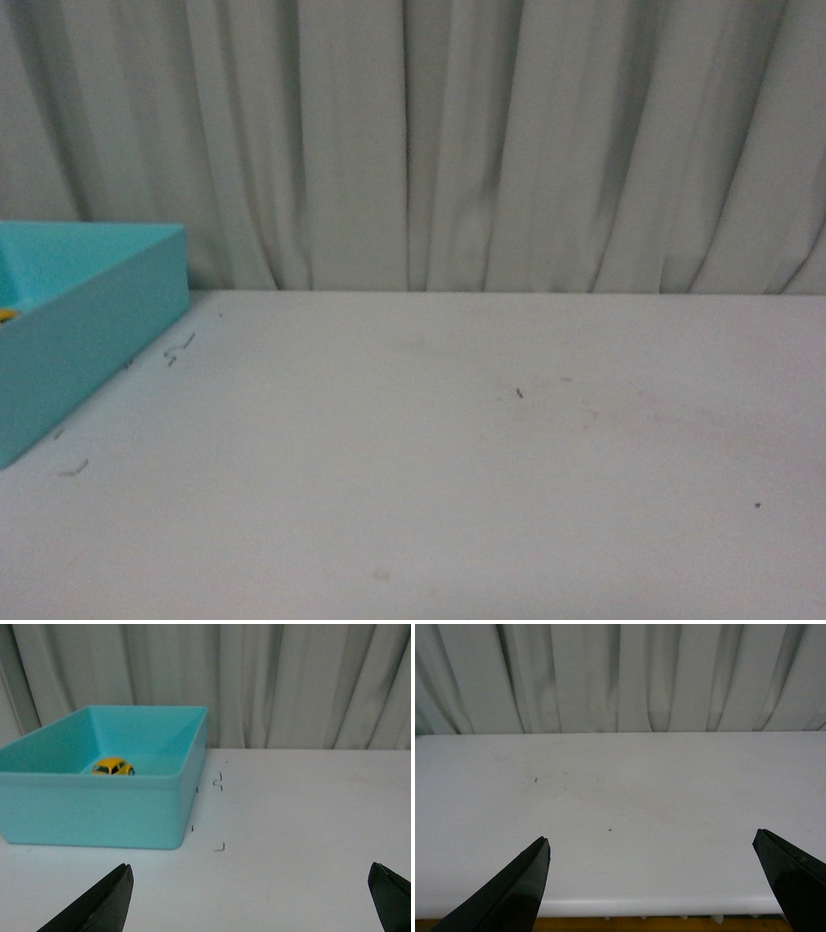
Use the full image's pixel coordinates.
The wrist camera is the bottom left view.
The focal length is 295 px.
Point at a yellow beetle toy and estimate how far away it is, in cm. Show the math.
Location: (112, 766)
Edge pixels: (93, 766), (132, 766)
Span in pixels = 132 - 93 = 39 px
Real span ≈ 6.7 cm
Depth = focal length × real span / span in pixels = 295 × 6.7 / 39 = 50.7 cm
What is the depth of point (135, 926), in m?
0.28
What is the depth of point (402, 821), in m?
0.45
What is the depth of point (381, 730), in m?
0.61
